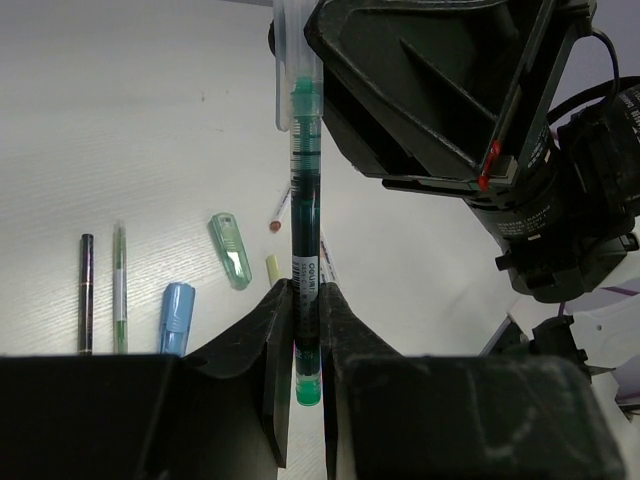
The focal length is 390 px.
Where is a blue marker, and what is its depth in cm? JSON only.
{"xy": [178, 299], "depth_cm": 36.2}
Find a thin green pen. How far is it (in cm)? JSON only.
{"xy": [118, 234], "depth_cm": 36.9}
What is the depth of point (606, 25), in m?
0.62
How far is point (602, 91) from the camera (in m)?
0.21
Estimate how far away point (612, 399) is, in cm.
73.5
